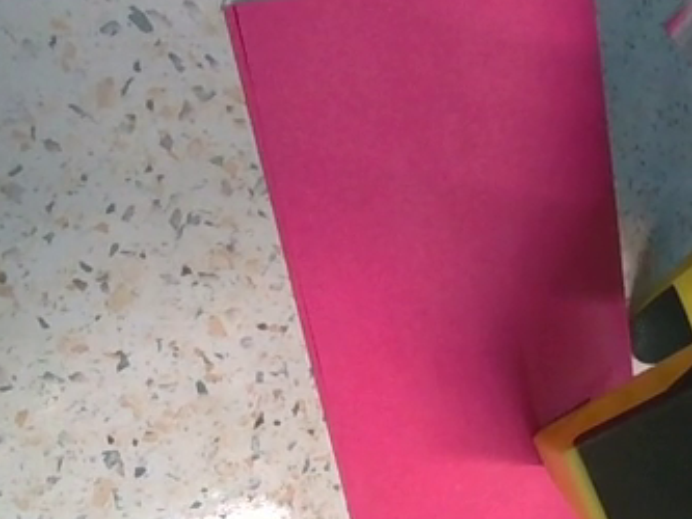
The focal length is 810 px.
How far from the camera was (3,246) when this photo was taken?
0.445ft

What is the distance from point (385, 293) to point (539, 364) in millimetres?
56

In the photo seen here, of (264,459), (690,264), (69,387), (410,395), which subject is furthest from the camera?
(690,264)

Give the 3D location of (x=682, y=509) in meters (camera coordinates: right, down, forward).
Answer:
(0.067, 0.050, 0.155)

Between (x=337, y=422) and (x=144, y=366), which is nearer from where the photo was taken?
(x=144, y=366)

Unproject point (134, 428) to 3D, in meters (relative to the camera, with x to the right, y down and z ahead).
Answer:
(-0.039, 0.031, 0.151)

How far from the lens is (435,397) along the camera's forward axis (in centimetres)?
19.4

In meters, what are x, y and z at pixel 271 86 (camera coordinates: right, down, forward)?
(-0.015, -0.034, 0.164)

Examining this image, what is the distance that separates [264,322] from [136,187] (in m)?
0.038

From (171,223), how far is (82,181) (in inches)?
0.71

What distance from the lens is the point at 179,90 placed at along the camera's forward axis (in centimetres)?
15.3

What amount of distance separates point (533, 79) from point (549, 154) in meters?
0.020

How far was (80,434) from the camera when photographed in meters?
0.145

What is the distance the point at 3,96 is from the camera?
0.134 meters

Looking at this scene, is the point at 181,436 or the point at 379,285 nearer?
the point at 181,436

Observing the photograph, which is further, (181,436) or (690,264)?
(690,264)

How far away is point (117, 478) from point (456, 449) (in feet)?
0.280

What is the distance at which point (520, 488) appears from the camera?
0.213m

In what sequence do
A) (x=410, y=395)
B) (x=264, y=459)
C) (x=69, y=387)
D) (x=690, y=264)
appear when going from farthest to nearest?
(x=690, y=264), (x=410, y=395), (x=264, y=459), (x=69, y=387)

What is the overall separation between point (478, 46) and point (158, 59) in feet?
0.264

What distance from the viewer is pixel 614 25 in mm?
231

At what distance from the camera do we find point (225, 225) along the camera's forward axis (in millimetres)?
160

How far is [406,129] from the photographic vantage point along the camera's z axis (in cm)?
18.3
